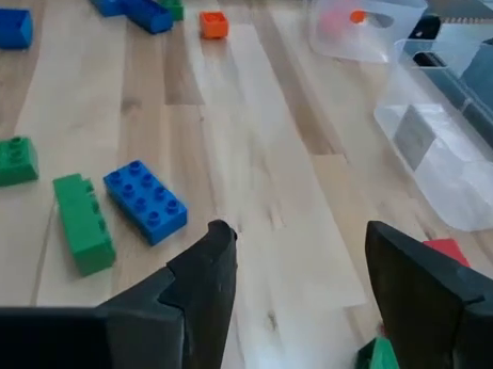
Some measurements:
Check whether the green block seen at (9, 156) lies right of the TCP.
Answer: No
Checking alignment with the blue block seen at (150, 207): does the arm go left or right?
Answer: Left
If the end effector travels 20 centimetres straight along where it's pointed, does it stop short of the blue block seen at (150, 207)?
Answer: No
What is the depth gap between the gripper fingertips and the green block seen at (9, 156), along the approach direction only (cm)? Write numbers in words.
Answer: Fifteen centimetres
